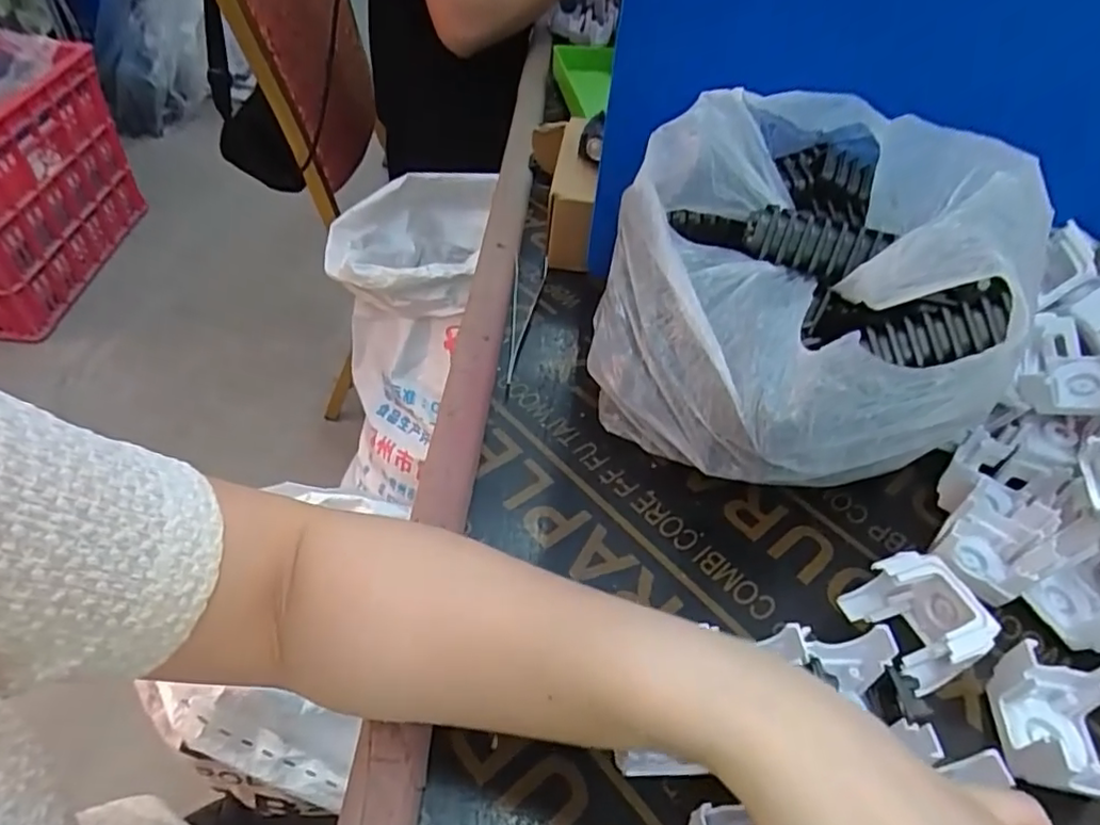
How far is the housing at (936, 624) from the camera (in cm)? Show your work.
Edges: (873, 563), (967, 668)
Real span ≈ 7.1 cm
Span in pixels = √((967 - 873)² + (668 - 563)²) = 141 px
Focal length ≈ 640 px
Distance = focal length · real span / span in pixels = 640 · 7.1 / 141 = 32.2 cm
